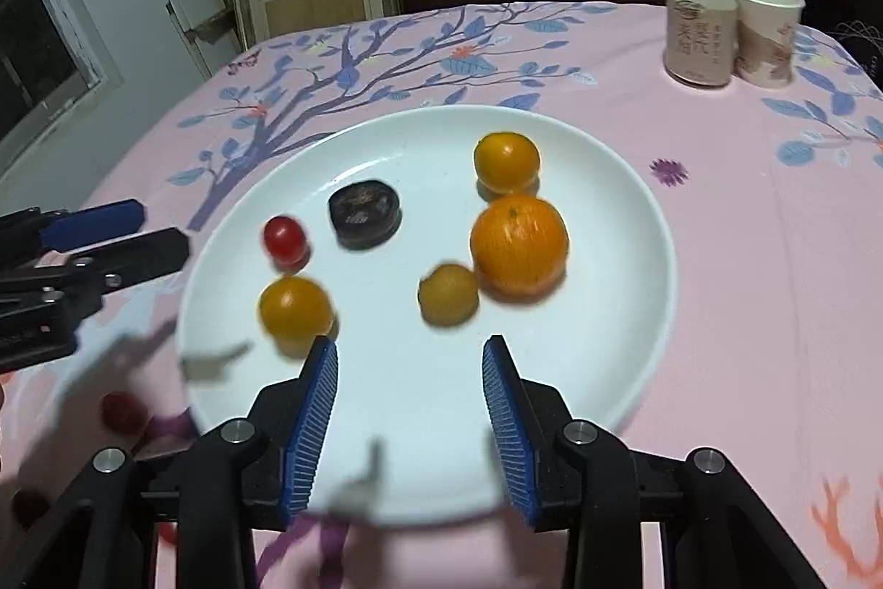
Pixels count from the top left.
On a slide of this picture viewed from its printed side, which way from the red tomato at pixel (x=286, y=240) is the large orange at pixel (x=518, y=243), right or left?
Right
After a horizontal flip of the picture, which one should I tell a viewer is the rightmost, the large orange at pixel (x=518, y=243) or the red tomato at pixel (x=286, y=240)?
The red tomato
